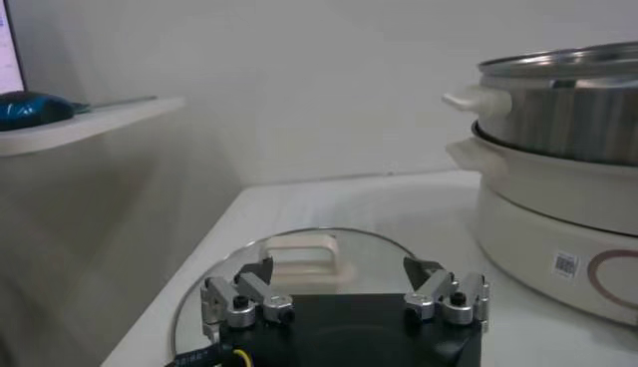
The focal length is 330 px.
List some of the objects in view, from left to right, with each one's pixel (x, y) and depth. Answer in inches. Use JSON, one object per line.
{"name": "blue computer mouse", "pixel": [18, 110], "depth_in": 13.6}
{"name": "white shelf", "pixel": [101, 121], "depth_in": 14.6}
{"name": "glass pot lid", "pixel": [309, 260], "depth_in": 13.6}
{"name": "white electric cooker", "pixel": [566, 229], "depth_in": 10.9}
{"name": "stainless steel steamer pot", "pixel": [572, 104], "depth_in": 9.6}
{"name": "glass pot lid", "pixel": [574, 68], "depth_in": 9.4}

